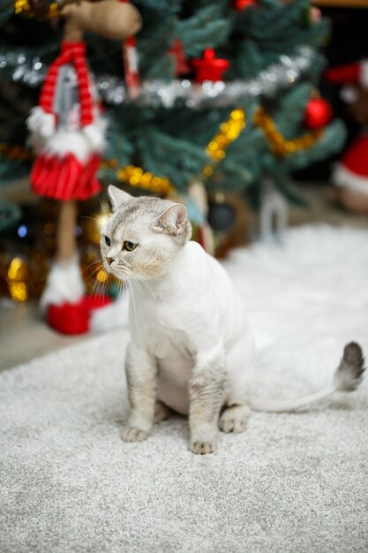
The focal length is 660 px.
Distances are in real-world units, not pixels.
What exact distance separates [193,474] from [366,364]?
1.75 feet

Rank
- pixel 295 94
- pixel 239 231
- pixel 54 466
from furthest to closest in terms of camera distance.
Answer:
pixel 239 231 → pixel 295 94 → pixel 54 466

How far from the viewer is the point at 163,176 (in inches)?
65.5

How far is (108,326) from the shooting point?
166 centimetres

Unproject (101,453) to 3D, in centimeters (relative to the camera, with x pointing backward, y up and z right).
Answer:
(-110, -29, -14)

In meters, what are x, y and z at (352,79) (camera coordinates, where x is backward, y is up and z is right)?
(-2.66, 0.80, 0.68)

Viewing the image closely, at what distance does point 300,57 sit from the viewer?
1.99 m

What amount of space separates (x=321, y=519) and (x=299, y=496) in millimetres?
58

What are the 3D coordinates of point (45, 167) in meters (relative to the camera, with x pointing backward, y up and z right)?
(-1.57, 0.26, -0.33)

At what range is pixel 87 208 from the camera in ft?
6.34

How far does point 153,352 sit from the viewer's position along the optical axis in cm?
111

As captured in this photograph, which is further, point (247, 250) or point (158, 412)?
point (247, 250)

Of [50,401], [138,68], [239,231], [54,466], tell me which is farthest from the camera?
[239,231]

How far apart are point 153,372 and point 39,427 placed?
239 millimetres

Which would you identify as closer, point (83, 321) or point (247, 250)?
point (83, 321)

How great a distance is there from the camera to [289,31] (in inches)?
77.0

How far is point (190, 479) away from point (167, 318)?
251 mm

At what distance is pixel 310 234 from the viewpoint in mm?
2381

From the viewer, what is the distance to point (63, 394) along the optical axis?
132cm

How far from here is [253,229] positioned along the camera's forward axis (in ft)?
7.95

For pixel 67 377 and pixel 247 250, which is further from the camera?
pixel 247 250

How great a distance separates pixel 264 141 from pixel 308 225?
58cm

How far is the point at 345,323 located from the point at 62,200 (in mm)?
761
